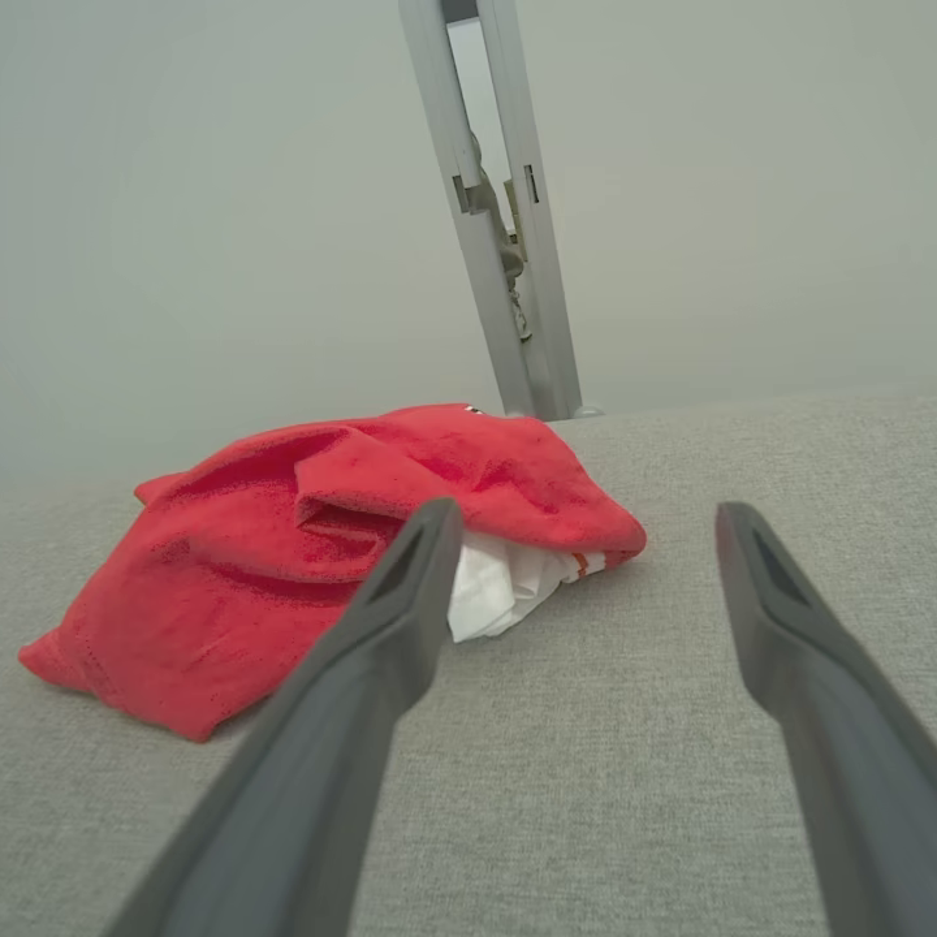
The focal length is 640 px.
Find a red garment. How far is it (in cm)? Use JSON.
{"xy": [316, 547], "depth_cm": 23.7}
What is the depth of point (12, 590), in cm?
36.1
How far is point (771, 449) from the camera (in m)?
0.359
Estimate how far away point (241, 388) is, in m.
0.793
